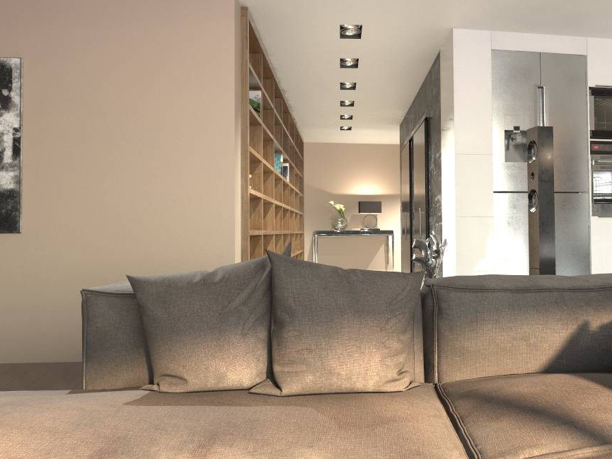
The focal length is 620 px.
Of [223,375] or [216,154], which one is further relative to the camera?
[216,154]

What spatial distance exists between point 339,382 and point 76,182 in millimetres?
3268

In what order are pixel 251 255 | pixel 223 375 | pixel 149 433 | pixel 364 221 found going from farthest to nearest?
pixel 364 221 → pixel 251 255 → pixel 223 375 → pixel 149 433

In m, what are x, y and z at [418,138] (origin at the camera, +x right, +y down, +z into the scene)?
(1.27, -1.02, 6.90)

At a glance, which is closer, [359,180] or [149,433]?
[149,433]

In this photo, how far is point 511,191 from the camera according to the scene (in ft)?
16.3

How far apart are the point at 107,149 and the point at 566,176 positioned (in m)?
3.57

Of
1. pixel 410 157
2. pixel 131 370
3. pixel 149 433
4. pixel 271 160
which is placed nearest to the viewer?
pixel 149 433

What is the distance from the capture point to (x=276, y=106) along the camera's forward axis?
24.2 ft

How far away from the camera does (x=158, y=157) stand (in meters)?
4.35

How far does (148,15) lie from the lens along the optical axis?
4.36 metres

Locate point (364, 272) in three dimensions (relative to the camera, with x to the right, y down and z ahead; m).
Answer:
(0.17, 0.13, 1.80)

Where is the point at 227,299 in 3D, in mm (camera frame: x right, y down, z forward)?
(-213, 193, 1767)

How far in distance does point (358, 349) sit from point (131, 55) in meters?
3.36

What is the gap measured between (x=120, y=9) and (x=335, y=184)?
7445mm

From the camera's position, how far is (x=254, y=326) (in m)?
1.75

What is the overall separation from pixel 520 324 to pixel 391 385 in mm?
457

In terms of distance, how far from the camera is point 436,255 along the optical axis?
2620mm

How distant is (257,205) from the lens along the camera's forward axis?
554 cm

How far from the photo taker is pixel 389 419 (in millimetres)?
1437

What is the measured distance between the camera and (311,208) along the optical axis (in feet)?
37.8

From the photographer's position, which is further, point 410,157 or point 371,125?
point 371,125

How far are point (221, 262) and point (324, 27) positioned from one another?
2.11 metres
